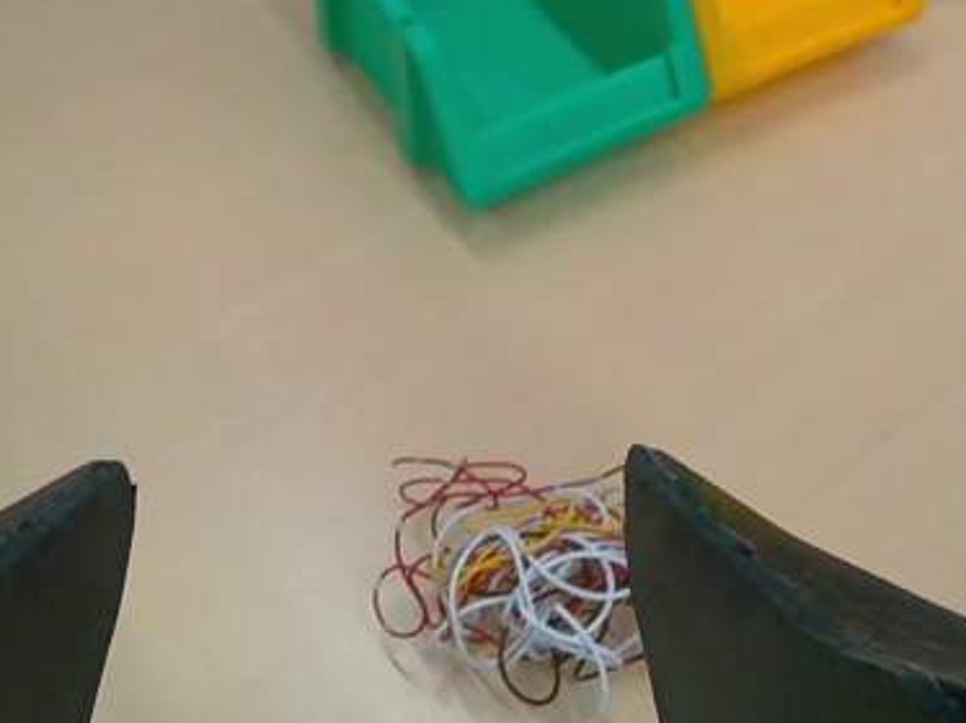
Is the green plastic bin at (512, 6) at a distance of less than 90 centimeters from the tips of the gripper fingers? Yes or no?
Yes.
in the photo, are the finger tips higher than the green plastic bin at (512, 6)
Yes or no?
No.
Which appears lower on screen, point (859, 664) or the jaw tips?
Point (859, 664).
